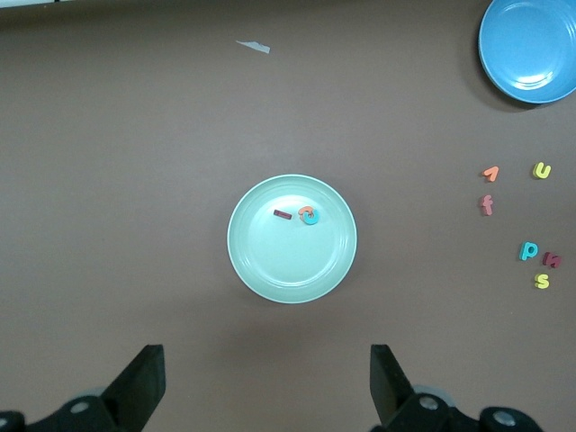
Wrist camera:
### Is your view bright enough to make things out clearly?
Yes, the lighting is soft and fairly even, and things on the surface are easy to make out.

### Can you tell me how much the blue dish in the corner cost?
No, I can't tell what it cost from a photo.

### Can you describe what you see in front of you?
I see a plain grey-brown surface with a pale green plate near the middle holding a few small colourful pieces, and part of a blue dish in the top right corner. More small, colourful letter-shaped pieces are scattered on the right, and a small pale scrap lies near the top. Two dark gripper parts show at the bottom edge.

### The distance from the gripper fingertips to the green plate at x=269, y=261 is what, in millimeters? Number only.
386

